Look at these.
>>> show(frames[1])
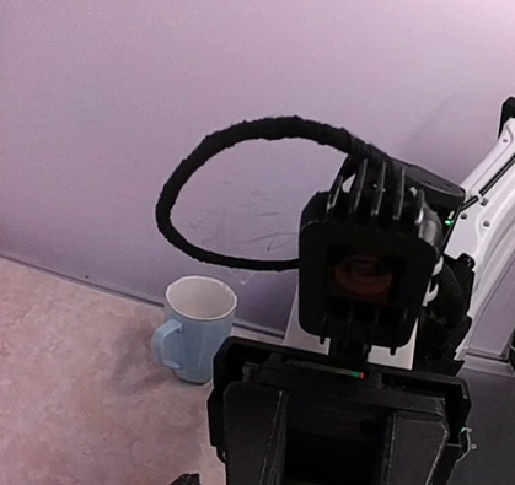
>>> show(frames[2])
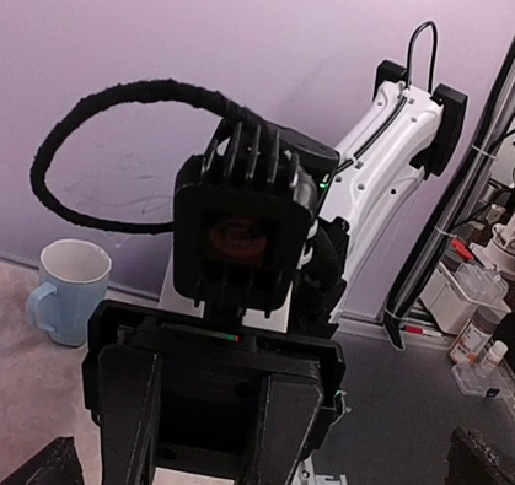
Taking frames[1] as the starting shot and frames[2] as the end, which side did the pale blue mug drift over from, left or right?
Right.
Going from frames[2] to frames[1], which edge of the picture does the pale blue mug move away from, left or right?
Left.
